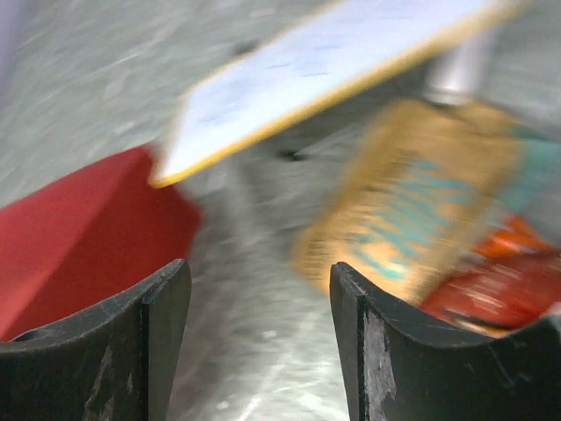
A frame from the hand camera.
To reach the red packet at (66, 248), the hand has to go left.
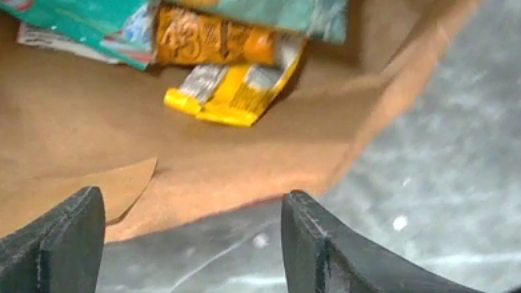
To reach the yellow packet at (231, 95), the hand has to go right.
